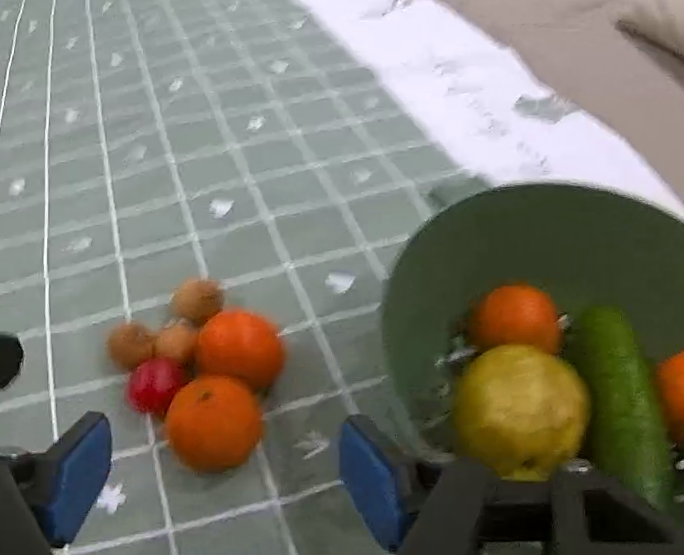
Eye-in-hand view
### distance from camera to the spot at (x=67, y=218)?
15.9 inches.

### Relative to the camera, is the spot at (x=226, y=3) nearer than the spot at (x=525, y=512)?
No.

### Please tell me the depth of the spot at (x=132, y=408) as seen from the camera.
11.8 inches.

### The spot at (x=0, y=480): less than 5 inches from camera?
Yes.

